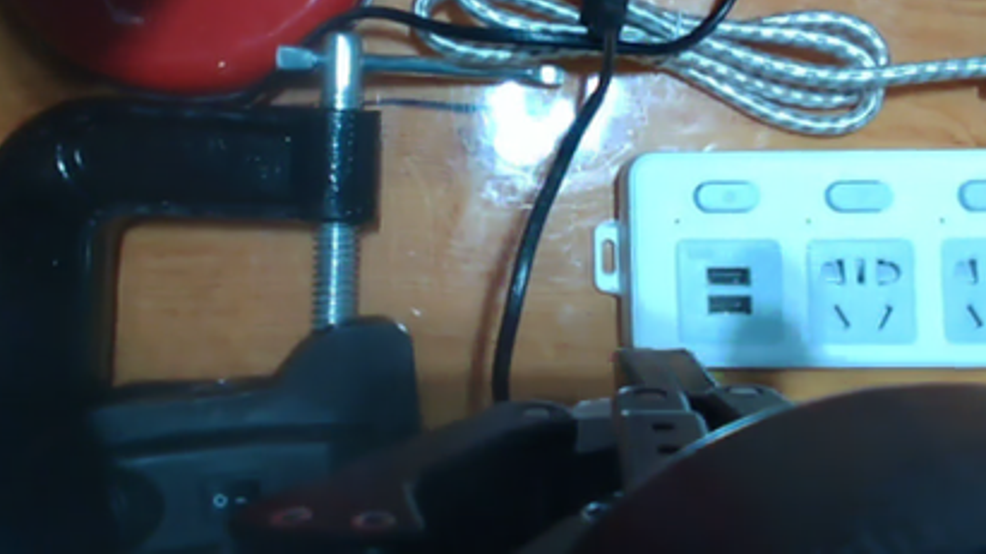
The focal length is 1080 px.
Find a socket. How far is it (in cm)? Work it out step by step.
Position in the image: (864, 303)
Opposite edges: (809, 292), (915, 292)
Span in pixels = 915 - 809 = 106 px
True span ≈ 3.3 cm
Depth = focal length × true span / span in pixels = 1080 × 3.3 / 106 = 33.6 cm
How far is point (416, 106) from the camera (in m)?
0.388
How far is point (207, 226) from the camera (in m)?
0.385
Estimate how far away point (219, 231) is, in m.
0.385
